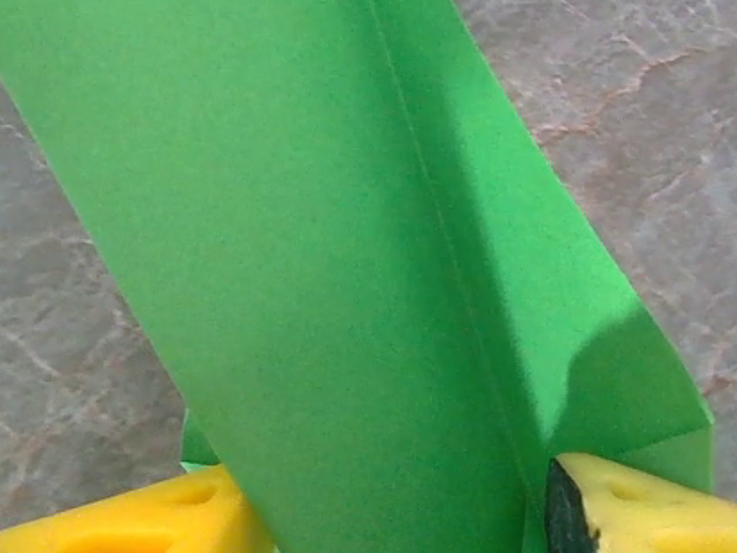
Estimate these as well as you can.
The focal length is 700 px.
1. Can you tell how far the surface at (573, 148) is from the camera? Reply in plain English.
129 mm or so.
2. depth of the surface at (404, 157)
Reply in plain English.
108 mm, roughly.
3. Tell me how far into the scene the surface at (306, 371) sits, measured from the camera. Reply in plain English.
The camera is 94 mm from the surface at (306, 371).
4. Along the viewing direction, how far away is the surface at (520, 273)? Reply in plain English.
100 mm or so.
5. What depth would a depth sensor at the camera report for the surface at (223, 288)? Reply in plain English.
Depth: 92 mm.
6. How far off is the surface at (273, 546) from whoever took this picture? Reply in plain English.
95 mm.
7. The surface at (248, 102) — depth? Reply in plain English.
That's 99 mm.
